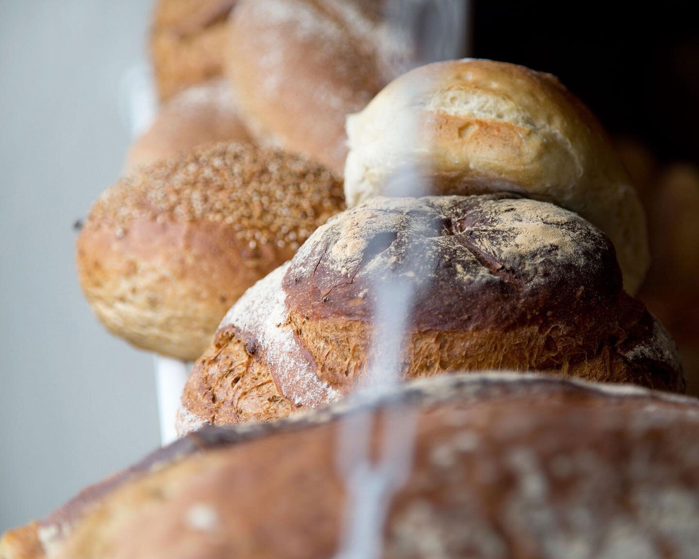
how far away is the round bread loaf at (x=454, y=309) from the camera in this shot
47 centimeters
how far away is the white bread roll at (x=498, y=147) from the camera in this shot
53 centimeters
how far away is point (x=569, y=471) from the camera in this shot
35 centimeters
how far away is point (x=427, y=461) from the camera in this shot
35 centimeters
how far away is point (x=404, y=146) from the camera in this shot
54 centimeters
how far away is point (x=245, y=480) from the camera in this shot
35 centimeters
